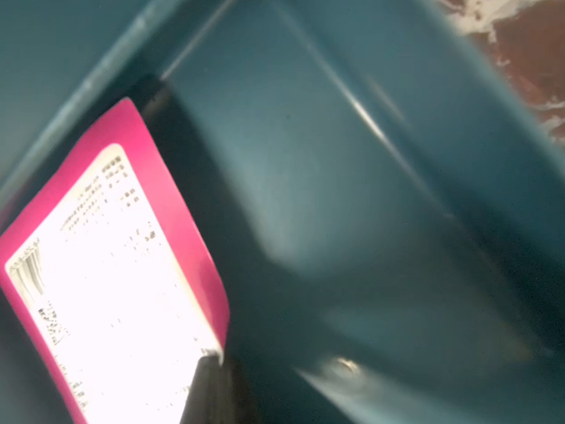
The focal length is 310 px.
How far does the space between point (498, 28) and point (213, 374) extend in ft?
0.627

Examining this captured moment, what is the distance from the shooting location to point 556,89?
0.545ft

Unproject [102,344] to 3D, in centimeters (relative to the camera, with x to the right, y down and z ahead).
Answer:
(-6.9, 4.8, 10.8)

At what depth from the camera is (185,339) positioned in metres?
0.097

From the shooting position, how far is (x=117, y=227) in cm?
9.7

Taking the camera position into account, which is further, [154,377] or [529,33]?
[529,33]

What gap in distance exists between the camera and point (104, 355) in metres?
0.108

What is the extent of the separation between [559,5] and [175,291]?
203mm

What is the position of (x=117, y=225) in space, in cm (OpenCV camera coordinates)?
(-5.7, 0.5, 9.7)

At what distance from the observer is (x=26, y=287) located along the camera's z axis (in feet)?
0.363

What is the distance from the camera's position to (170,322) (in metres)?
0.098

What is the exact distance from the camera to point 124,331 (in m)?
0.104

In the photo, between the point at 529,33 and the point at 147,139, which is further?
the point at 529,33

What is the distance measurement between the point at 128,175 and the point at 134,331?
0.171ft

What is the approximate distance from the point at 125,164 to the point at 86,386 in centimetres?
8.7

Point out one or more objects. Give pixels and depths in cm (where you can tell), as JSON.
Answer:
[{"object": "pulled-out drawer", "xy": [354, 211]}, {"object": "magenta seed bag", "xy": [113, 268], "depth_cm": 10.1}]

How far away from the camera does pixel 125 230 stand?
9.7cm
